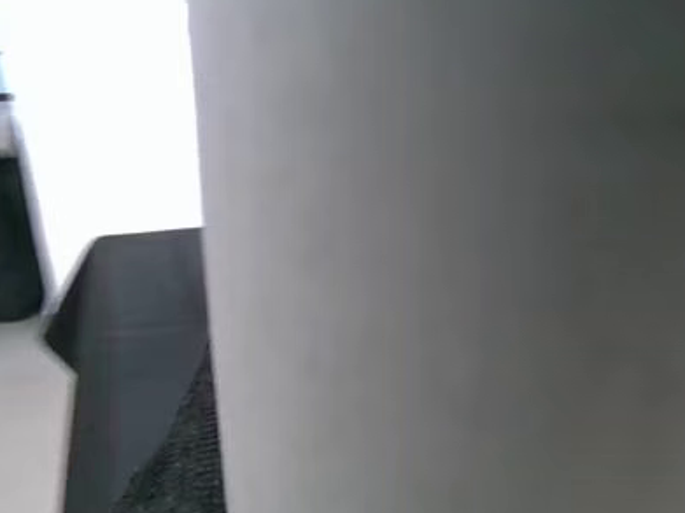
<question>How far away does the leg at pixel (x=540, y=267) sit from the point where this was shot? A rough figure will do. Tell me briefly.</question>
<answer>Maybe 5cm.</answer>
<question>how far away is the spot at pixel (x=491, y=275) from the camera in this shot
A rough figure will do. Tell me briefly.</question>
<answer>About 5cm from the camera.</answer>
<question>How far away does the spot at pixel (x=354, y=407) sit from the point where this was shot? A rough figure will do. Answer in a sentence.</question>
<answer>The camera is 5cm from the spot at pixel (x=354, y=407).</answer>
